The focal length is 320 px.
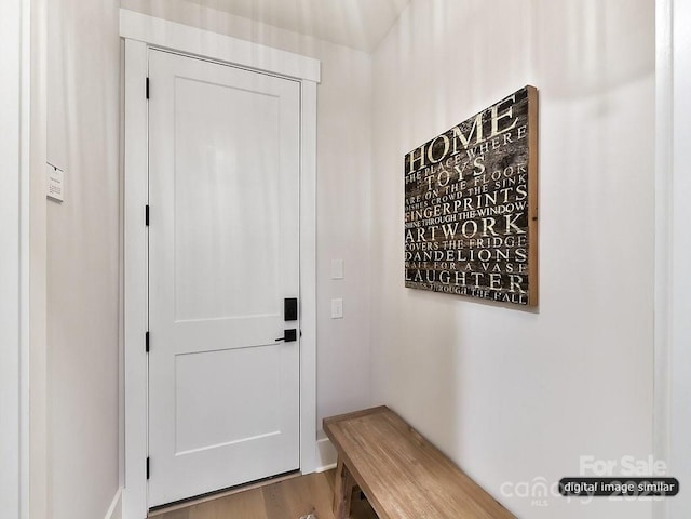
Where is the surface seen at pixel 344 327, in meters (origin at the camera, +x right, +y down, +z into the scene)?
(0.00, 0.45, 2.13)

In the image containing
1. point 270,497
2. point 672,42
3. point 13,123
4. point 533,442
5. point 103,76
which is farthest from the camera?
point 270,497

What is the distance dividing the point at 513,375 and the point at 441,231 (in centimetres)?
65

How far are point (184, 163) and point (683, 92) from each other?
1898 mm

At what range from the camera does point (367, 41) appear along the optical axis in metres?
2.07

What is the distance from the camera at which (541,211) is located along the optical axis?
102 cm

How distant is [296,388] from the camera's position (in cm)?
198

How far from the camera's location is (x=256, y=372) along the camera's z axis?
6.23ft

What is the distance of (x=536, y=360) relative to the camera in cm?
105

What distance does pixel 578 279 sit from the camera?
929 millimetres

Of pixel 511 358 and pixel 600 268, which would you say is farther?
pixel 511 358

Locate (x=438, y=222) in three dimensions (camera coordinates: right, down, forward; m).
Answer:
(0.43, -0.17, 1.48)

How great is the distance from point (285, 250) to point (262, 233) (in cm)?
17

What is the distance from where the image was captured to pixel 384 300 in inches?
80.0

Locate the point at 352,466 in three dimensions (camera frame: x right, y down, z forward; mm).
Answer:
(31, 903, 1404)

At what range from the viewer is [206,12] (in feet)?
5.83

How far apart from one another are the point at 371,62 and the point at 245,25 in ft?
2.70

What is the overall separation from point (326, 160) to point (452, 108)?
2.85 ft

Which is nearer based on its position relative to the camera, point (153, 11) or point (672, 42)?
point (672, 42)

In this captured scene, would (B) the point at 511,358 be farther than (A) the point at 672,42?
Yes

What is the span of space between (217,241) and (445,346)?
1323 mm

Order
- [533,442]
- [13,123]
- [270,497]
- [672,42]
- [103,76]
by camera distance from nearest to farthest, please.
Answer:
[672,42] → [13,123] → [533,442] → [103,76] → [270,497]

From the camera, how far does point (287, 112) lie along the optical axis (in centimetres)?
195
